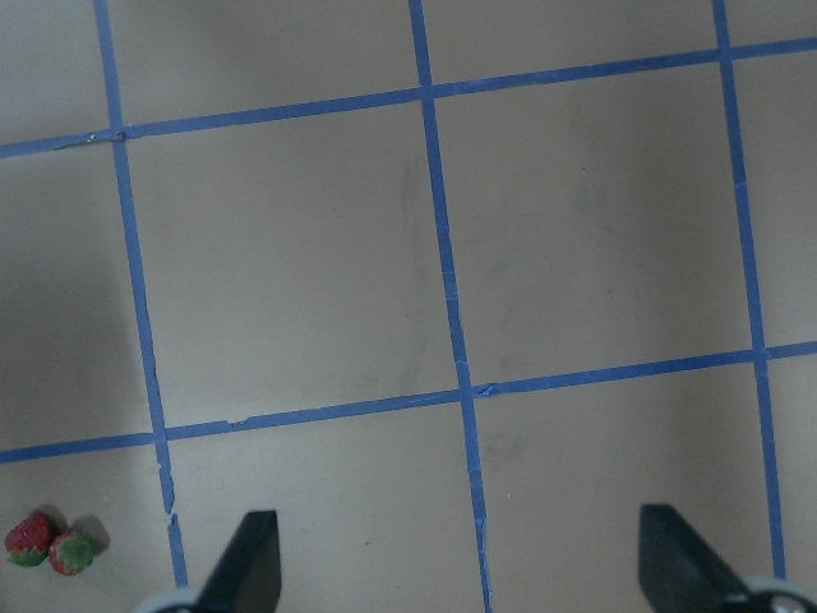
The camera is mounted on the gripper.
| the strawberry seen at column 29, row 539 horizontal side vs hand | left |
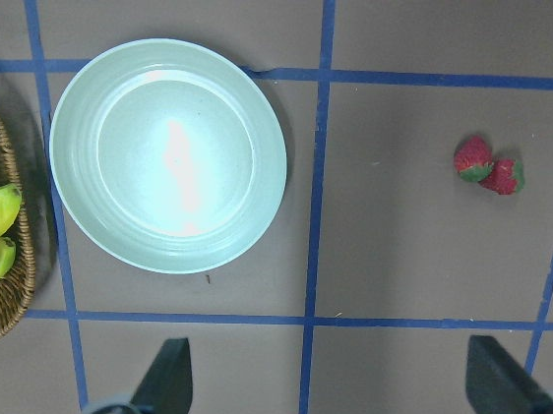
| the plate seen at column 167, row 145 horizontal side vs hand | left |
